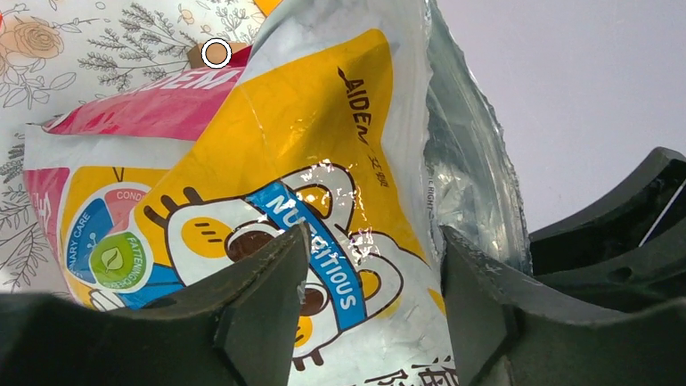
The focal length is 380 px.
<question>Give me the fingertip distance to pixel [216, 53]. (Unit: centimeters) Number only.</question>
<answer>28.4</answer>
